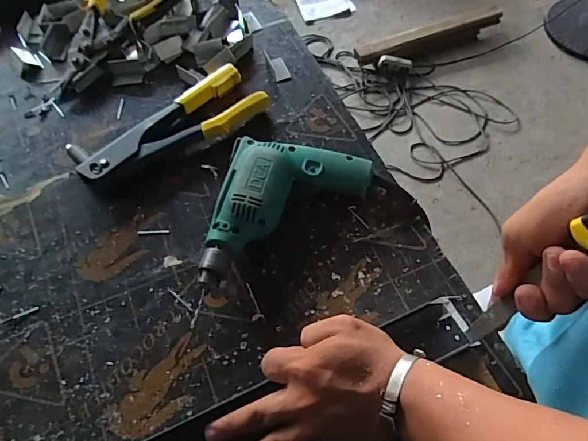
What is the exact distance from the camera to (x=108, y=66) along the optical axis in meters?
0.621

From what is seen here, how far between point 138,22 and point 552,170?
1.419m

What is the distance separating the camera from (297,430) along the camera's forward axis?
1.084 feet

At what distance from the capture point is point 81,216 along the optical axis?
0.522 metres

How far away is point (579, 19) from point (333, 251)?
6.273 ft

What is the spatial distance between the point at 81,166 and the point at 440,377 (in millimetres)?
448

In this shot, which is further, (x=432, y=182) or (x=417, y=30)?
(x=417, y=30)

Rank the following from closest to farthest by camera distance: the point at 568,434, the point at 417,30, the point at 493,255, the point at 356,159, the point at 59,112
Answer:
1. the point at 568,434
2. the point at 356,159
3. the point at 59,112
4. the point at 493,255
5. the point at 417,30

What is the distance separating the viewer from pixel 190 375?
0.429 m

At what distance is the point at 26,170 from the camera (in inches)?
21.98

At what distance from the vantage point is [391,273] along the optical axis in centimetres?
47.1

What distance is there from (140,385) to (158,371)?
20mm

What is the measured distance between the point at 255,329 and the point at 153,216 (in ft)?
0.607

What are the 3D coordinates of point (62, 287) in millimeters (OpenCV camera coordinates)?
(-252, 73, 477)

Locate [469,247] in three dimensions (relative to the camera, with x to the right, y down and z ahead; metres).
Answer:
(0.544, 0.084, 1.353)

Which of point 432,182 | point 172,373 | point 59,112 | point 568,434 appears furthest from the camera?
point 432,182

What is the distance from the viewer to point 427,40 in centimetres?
170.9

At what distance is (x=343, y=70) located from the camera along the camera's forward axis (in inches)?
67.17

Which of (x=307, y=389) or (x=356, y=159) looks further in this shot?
(x=356, y=159)

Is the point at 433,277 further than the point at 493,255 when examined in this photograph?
No

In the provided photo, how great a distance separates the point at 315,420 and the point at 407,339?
11.0 cm

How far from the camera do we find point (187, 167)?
0.545 metres

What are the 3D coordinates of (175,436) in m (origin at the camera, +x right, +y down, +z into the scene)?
(-0.094, 0.170, 0.346)
